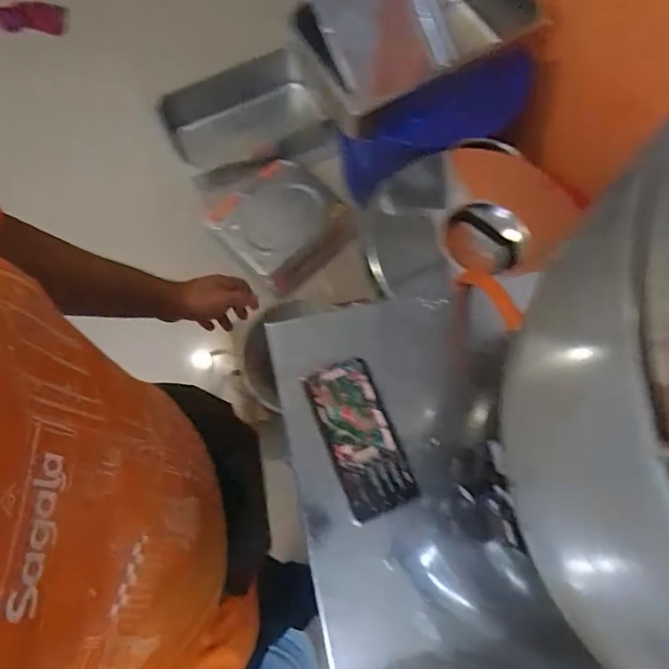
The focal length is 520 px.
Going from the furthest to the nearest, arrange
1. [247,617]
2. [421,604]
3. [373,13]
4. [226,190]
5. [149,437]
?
[226,190]
[373,13]
[421,604]
[247,617]
[149,437]

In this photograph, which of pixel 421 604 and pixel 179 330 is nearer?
pixel 421 604

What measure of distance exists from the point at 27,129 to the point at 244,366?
3.548ft

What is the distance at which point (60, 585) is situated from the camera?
259mm

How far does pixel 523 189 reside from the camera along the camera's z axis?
5.064 ft

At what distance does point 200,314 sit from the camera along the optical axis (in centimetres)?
63.5

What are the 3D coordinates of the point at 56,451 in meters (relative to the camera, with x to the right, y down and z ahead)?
(-0.148, 0.062, 0.276)

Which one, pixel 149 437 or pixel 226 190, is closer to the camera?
pixel 149 437

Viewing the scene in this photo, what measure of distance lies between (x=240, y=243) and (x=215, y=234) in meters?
0.08

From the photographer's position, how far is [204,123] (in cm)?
167.8

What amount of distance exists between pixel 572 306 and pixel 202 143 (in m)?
1.50

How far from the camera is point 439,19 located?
131.5 cm

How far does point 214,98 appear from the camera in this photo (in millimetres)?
1730

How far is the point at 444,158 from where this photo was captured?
1.34 meters

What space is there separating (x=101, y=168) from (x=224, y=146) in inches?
14.93

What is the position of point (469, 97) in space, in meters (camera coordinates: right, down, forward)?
(0.317, -0.557, 1.217)

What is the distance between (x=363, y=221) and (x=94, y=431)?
1.28m

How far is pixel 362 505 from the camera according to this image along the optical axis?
0.52 m

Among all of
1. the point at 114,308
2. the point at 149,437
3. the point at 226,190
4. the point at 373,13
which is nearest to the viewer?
the point at 149,437

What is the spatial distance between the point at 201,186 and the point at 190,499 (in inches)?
54.73

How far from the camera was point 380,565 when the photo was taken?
2.750 ft

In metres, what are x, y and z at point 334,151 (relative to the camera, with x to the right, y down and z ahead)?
(0.001, -0.552, 1.564)

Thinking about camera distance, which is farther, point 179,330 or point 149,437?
point 179,330
